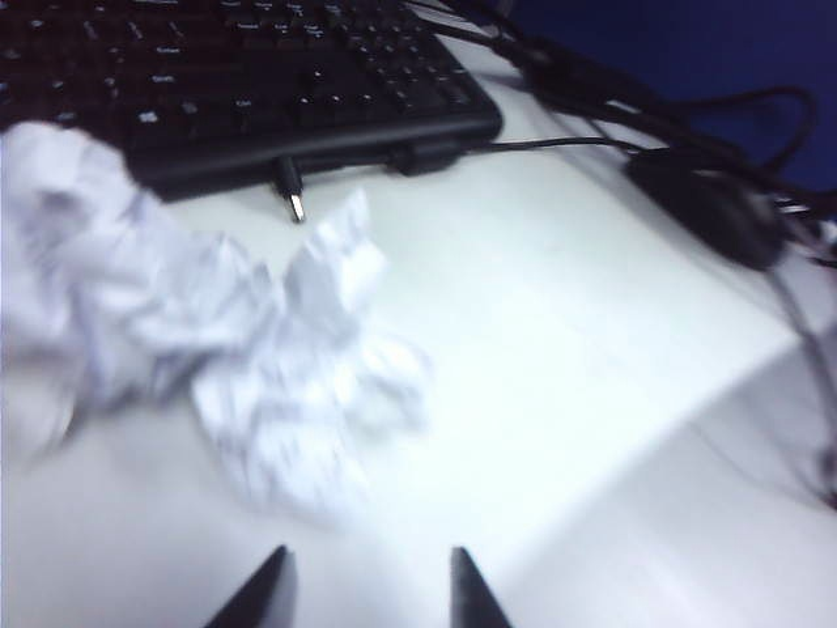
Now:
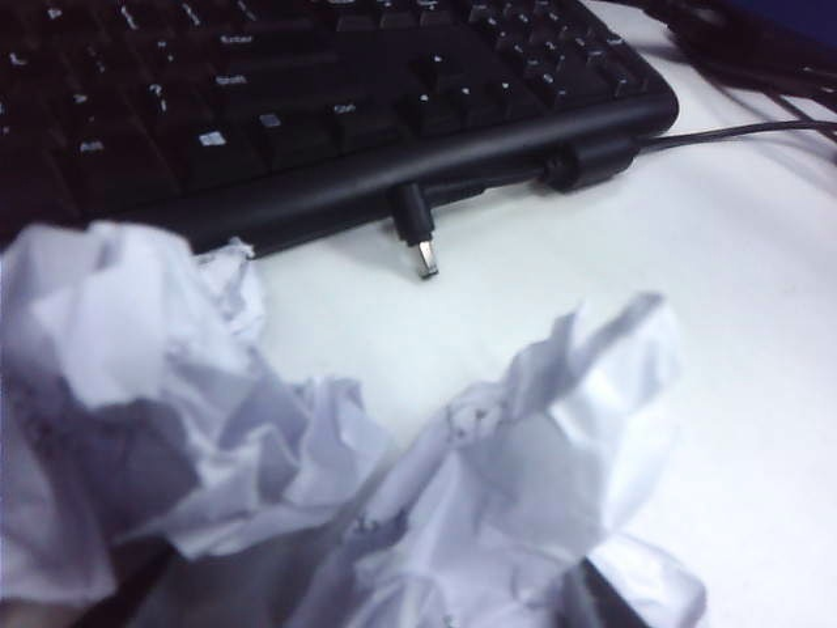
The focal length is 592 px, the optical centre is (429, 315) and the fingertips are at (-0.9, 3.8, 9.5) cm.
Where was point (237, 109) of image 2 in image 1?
[166, 98]
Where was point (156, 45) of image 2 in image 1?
[110, 50]
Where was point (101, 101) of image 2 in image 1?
[72, 86]
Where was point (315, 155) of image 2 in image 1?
[221, 133]
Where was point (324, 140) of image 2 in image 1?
[228, 123]
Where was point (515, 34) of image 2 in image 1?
[381, 60]
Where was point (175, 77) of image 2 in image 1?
[123, 74]
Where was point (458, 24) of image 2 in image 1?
[337, 49]
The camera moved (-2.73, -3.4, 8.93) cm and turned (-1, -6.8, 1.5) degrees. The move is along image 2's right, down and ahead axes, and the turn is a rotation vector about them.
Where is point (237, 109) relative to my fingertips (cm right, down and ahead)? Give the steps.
Match in image 1: (166, 98)
Lens distortion: small
Without the rotation = (166, 98) rotated by (1, 6.8, -1.5) degrees = (240, 102)
Disparity in y = 102 - 109 = -7 px, too small to triangulate
Depth ≈ 17.4 cm
Right of the camera = (x - centre x) * depth / focal length = (237 - 429) * 17.4 / 592 = -5.6 cm
Down from the camera = (y - centre y) * depth / focal length = (109 - 315) * 17.4 / 592 = -6.1 cm
Offset = (right, down, depth) - fingertips = (-5.6, -6.1, 17.4) - (-0.9, 3.8, 9.5) = (-4.7, -9.9, 7.9) cm
If I closed now, would that point be between the fingertips? no
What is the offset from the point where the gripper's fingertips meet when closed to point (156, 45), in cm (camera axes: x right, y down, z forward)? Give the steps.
Match in image 1: (110, 50)
Lens distortion: small
Without the rotation = (110, 50) rotated by (1, 6.8, -1.5) degrees = (187, 60)
Disparity in x = 187 - 156 = 31 px
Pixels from centre = 187 - 429 = -242 px
Depth = (focal length * move right - pixels from centre * move ahead) / disparity = (592 * (-2.73) - (-242) * 8.93) / 31 = (-1616.16 - (-2161.06)) / 31 = 544.9 / 31 = 17.6 cm
Right of the camera = (x - centre x) * depth / focal length = (156 - 429) * 17.6 / 592 = -8.1 cm
Down from the camera = (y - centre y) * depth / focal length = (45 - 315) * 17.6 / 592 = -8.0 cm
Offset = (right, down, depth) - fingertips = (-8.1, -8.0, 17.6) - (-0.9, 3.8, 9.5) = (-7.2, -11.8, 8.1) cm
If I closed now, would that point be between the fingertips? no
